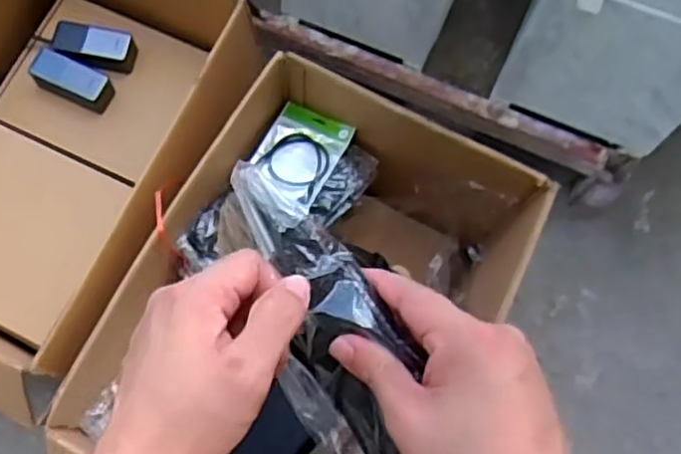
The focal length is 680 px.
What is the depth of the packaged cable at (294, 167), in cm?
103.3
